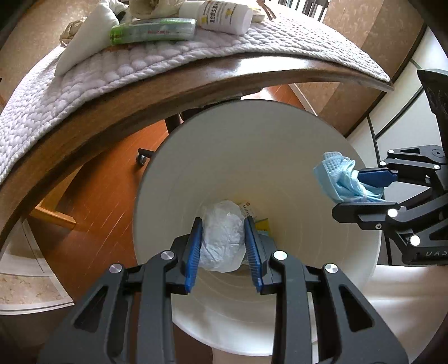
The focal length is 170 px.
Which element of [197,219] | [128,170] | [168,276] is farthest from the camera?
[128,170]

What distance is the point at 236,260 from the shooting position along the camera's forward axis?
0.334 ft

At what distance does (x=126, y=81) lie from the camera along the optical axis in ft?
0.197

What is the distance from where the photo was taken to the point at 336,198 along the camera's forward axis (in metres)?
0.101

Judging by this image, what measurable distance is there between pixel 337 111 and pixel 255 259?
1284 mm

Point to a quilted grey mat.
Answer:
[69, 84]

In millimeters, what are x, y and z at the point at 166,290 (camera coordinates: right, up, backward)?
(-22, -42, -55)

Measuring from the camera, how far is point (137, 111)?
0.060 metres

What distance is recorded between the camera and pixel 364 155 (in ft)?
2.381

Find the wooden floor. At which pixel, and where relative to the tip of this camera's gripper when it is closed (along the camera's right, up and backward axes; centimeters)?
(106, 190), offset (-65.3, -0.9, -68.5)

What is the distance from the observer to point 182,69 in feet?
0.222

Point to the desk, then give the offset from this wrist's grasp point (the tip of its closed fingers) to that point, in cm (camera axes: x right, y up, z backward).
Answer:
[174, 84], offset (-2.1, 7.8, 6.6)

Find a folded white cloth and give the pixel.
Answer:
(89, 33)

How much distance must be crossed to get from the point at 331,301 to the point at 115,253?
93.5 centimetres

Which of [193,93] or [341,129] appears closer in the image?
[193,93]

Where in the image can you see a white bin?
[280, 140]

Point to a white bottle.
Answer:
(227, 15)

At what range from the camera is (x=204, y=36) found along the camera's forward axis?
0.071m

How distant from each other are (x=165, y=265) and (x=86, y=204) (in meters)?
1.047

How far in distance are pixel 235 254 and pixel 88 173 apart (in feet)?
3.630

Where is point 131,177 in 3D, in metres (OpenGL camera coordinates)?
(-0.501, 0.033, -0.856)

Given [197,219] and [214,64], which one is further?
[197,219]

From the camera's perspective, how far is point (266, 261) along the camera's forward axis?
0.072 metres
